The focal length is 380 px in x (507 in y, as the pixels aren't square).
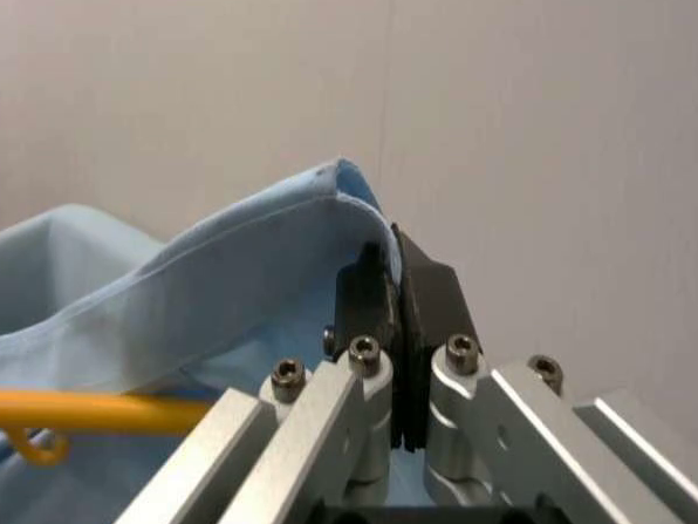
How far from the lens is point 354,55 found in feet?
1.95

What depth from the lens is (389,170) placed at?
1.911 ft

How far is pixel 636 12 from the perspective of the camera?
39.3 cm

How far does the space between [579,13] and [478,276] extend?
0.26 m

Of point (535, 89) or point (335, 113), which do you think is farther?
point (335, 113)

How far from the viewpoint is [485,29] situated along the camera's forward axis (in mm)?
482

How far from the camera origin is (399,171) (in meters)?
0.57

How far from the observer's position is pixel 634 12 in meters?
0.39

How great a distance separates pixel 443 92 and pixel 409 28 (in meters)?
0.09

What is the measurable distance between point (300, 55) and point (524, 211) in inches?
16.39

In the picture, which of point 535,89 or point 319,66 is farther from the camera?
point 319,66

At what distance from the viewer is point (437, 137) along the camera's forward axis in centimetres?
53.2

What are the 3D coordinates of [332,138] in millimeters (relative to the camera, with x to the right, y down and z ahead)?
(-28, -153, 635)

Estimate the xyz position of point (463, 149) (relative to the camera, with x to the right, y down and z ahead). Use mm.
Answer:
(154, -114, 513)

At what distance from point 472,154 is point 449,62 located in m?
0.10

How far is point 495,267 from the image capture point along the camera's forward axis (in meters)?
0.51
